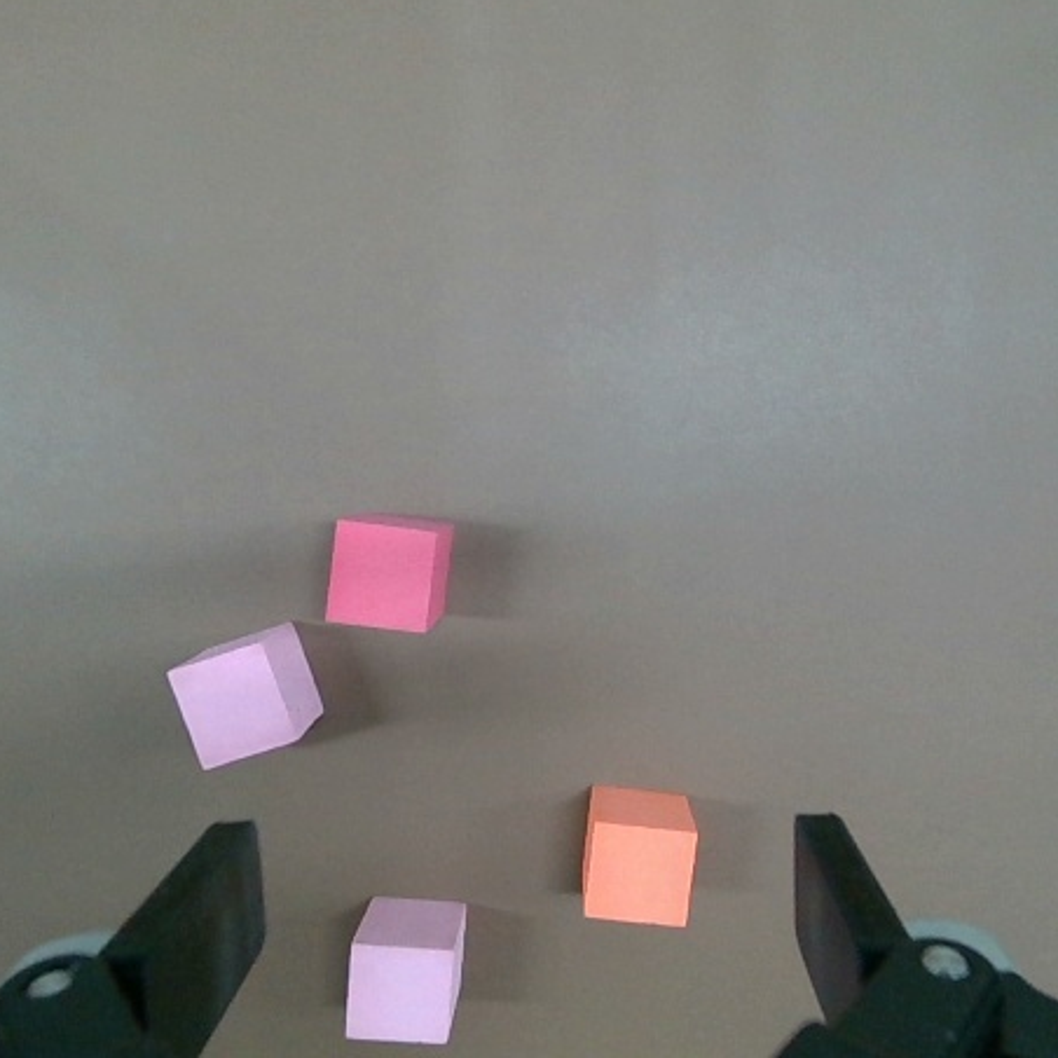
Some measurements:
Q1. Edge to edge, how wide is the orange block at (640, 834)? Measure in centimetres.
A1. 6.4cm

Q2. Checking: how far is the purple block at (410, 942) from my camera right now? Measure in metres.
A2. 0.550m

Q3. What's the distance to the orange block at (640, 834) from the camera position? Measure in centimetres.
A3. 53.7cm

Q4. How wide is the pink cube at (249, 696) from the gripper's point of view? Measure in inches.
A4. 3.2in

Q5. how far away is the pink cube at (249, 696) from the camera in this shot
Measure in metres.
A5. 0.527m

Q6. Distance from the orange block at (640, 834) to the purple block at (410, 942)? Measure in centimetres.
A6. 15.7cm

